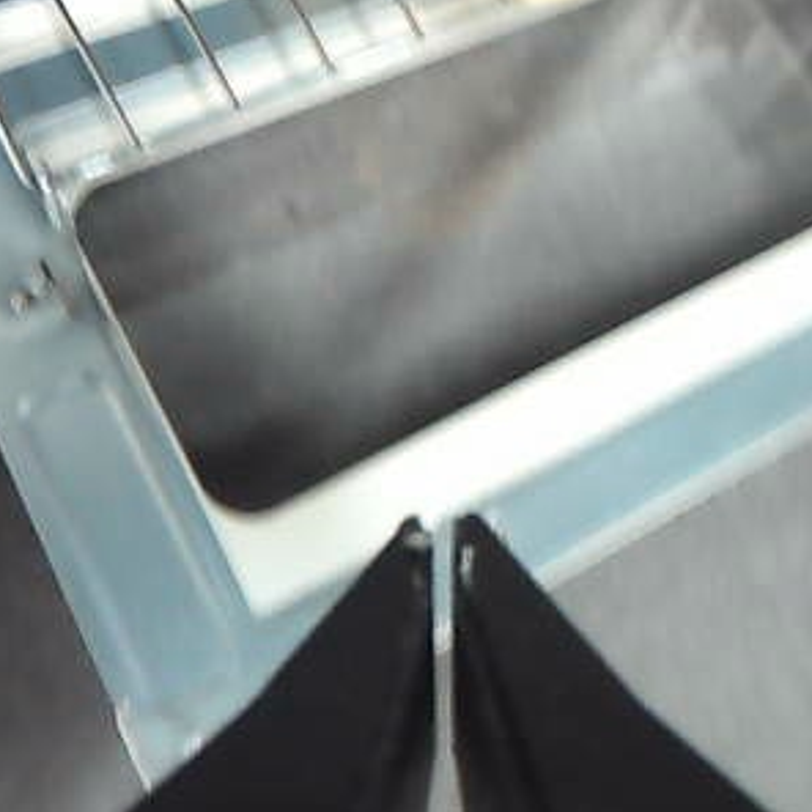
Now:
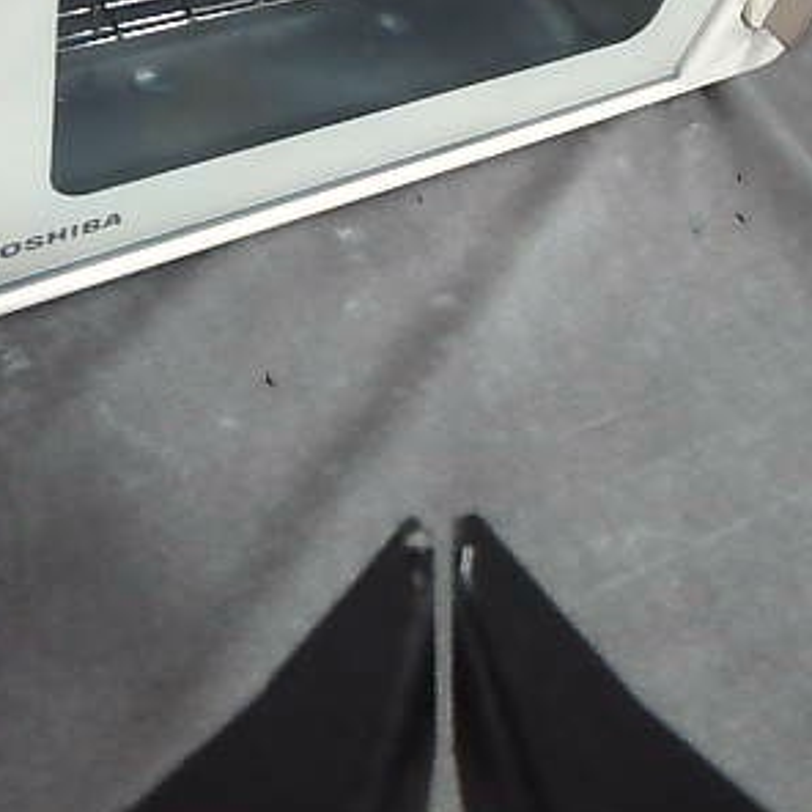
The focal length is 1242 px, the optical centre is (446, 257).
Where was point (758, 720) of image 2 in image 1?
out of view
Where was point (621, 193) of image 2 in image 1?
out of view
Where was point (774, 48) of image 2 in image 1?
out of view
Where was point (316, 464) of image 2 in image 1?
[345, 309]
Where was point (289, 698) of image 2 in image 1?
on the gripper
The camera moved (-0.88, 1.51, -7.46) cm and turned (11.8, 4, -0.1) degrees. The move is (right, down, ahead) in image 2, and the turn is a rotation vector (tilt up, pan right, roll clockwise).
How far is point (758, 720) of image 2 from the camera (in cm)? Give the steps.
Same point in image 1: out of view, so can't triangulate
Depth ≈ 38.5 cm
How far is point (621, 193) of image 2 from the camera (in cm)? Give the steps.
Same point in image 1: out of view, so can't triangulate
Depth ≈ 50.2 cm
